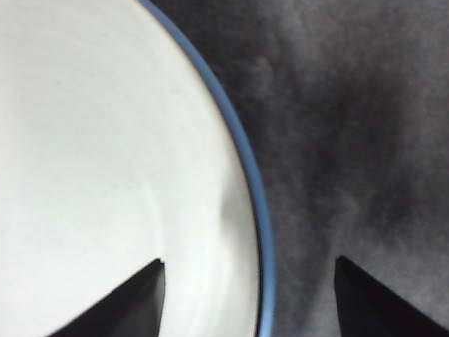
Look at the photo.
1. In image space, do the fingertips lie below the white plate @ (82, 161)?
yes
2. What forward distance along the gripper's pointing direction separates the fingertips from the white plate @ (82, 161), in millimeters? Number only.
50
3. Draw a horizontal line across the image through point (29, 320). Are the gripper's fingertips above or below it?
above
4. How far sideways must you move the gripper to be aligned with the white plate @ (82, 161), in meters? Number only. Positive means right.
-0.06
